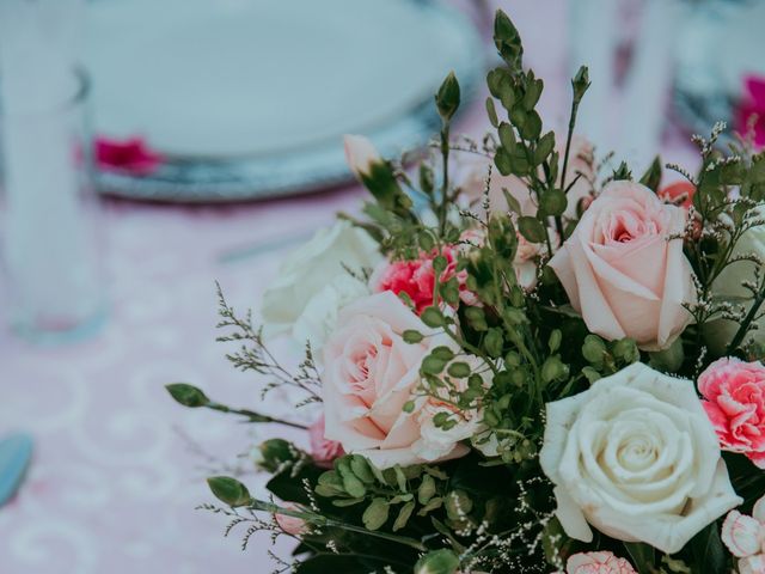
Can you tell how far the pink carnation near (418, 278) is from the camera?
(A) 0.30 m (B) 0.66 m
B
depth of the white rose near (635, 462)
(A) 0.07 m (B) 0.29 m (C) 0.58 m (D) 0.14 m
C
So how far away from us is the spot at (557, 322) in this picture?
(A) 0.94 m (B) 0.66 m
B
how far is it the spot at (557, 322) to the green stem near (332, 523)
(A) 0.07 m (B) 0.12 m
B
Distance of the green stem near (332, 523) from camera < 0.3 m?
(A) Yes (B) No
B
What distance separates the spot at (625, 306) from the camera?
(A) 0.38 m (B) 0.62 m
B
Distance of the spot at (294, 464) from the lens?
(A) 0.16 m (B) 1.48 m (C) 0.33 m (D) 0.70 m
D
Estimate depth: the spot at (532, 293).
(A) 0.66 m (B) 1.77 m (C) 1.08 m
A
